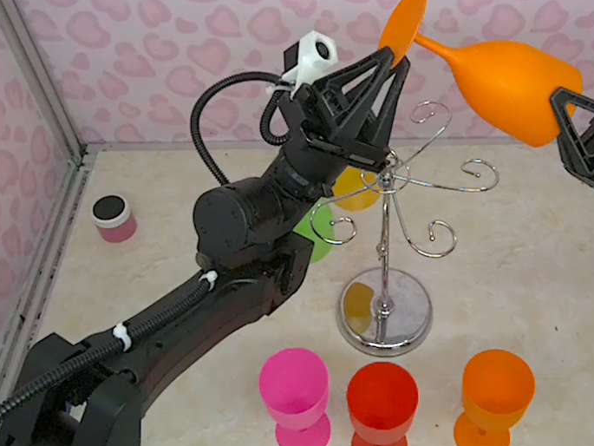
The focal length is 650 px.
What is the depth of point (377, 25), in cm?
107.7
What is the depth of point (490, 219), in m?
1.11
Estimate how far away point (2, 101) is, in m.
1.04
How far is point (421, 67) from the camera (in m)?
1.14
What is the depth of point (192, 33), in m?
1.08
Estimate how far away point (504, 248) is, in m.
1.08
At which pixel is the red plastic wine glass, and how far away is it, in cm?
(381, 402), 78.5 cm
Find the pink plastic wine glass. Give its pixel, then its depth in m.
(295, 385), 0.793 m
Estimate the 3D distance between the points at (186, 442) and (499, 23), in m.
0.80
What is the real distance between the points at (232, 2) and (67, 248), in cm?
49.8
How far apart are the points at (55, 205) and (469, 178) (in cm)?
81.8
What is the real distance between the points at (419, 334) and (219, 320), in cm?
46.8
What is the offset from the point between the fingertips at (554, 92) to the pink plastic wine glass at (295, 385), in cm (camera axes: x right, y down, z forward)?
-24.5, 32.0, 23.0
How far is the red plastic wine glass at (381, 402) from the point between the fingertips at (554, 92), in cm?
42.7
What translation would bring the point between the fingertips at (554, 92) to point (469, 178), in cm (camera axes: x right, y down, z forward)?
-3.9, 6.8, 18.9
